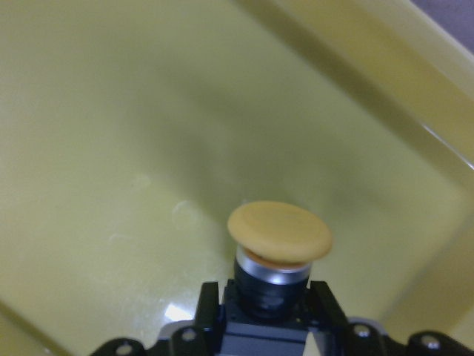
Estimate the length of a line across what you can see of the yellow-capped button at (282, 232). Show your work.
Actual size ~ 4.0 cm
Edges: (229, 218), (331, 246)
Size in pixels = sqrt((331 - 229)**2 + (246 - 218)**2) = 106 px
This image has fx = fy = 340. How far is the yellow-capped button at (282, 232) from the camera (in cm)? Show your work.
Depth = focal length * actual size / size in pixels = 340 * 4.0 / 106 = 12.8 cm
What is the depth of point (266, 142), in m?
0.174
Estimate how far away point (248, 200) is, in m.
0.178
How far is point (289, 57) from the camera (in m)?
0.170
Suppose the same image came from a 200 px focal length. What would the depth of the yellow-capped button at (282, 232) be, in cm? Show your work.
Depth = focal length * actual size / size in pixels = 200 * 4.0 / 106 = 7.5 cm
